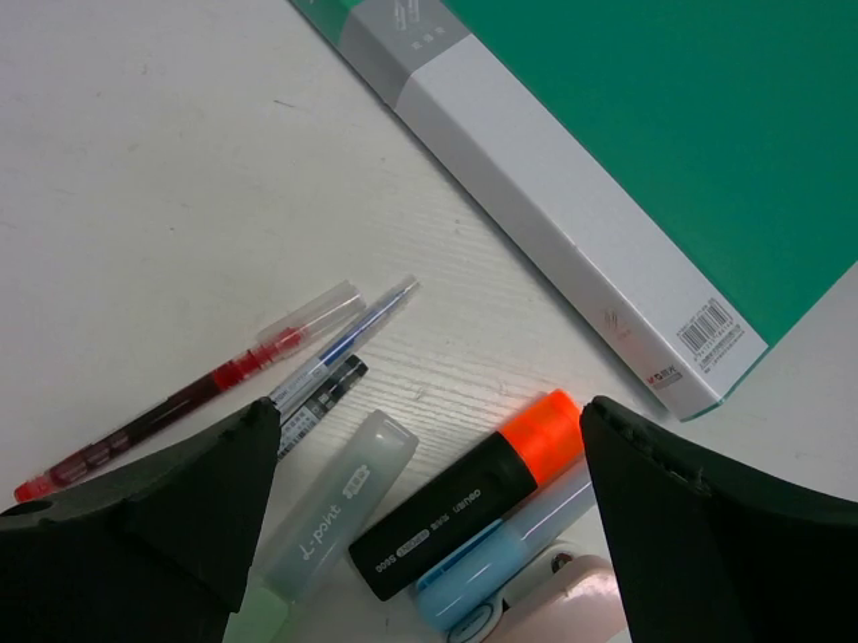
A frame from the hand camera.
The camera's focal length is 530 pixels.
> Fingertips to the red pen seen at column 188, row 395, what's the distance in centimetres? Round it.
10 centimeters
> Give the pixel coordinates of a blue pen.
column 342, row 342
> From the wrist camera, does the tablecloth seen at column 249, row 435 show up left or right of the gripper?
No tablecloth in view
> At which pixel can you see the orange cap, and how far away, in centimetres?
column 544, row 436, 21 centimeters
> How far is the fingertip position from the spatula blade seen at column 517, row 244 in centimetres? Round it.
No spatula blade in view
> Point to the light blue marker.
column 516, row 549
